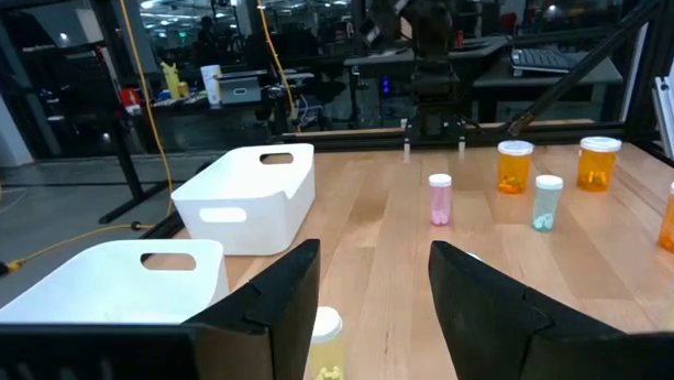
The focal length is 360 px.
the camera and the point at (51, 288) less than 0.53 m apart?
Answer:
Yep.
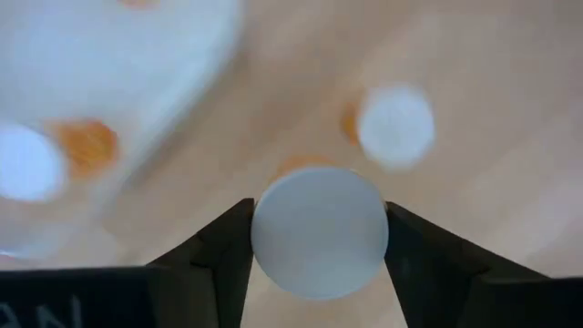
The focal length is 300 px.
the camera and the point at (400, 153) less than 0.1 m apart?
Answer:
Nope.
